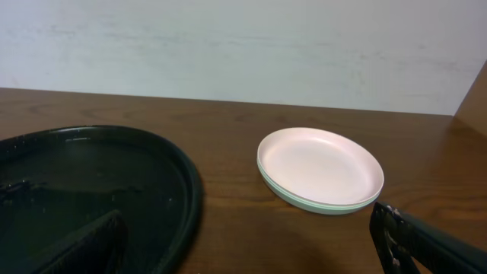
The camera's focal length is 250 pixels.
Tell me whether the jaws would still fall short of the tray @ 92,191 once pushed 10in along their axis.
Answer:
no
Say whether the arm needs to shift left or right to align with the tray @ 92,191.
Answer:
left
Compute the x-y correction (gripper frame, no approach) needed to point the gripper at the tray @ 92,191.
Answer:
7.7in to the left / 5.0in down
